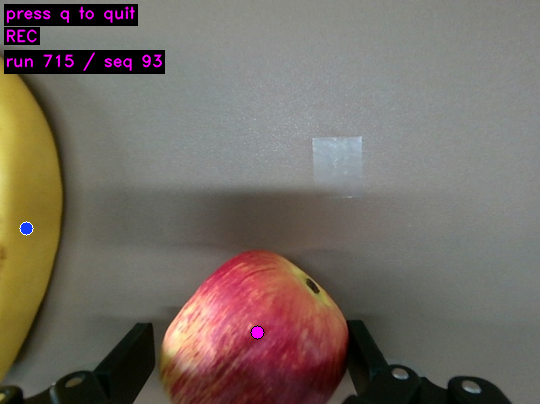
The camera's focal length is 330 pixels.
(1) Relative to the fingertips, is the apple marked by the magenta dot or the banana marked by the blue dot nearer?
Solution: the apple
